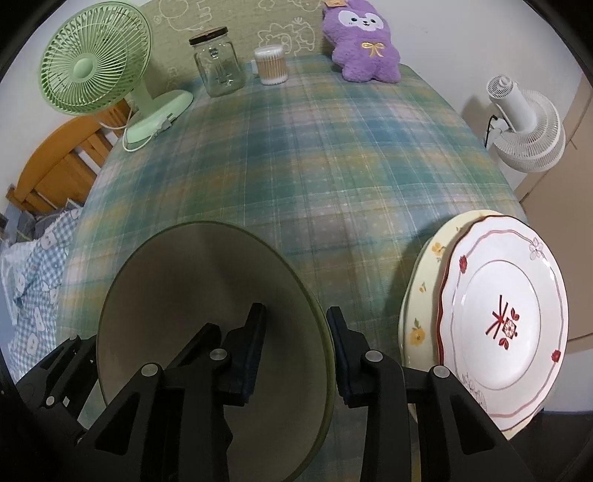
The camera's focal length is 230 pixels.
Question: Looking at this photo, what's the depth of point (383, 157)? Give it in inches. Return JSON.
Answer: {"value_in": 9.3}

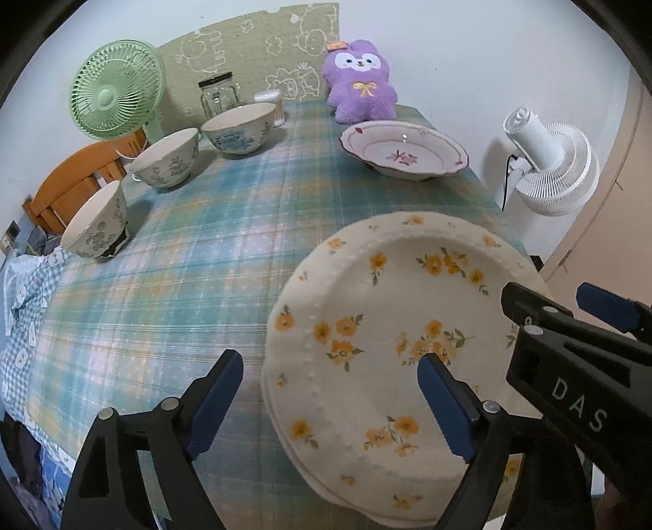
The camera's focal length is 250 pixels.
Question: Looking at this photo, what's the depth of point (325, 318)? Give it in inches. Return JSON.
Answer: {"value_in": 5.9}

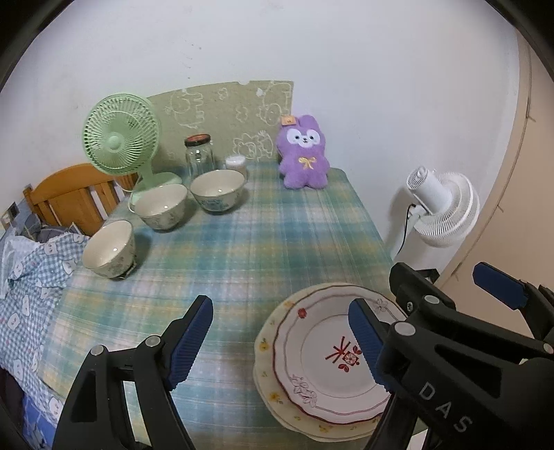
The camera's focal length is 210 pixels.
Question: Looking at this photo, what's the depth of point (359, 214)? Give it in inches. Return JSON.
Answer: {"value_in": 18.8}

